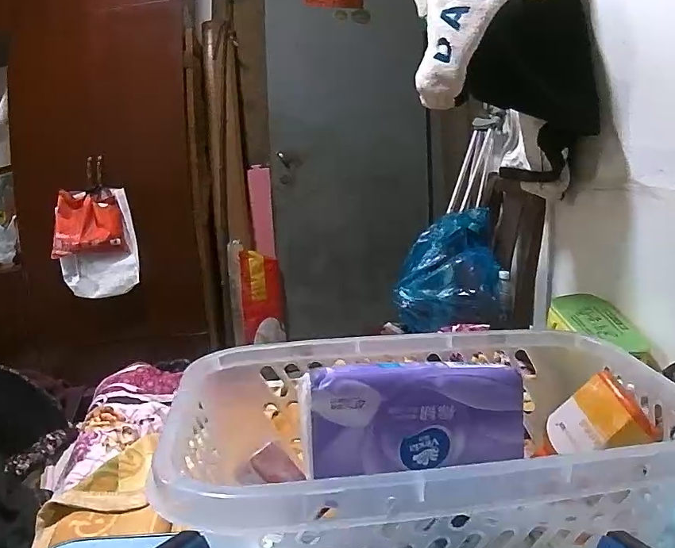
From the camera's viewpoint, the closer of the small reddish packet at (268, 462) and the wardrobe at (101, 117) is the small reddish packet.
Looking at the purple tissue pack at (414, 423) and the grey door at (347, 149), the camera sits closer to the purple tissue pack.
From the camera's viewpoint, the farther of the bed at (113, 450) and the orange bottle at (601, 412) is the bed.
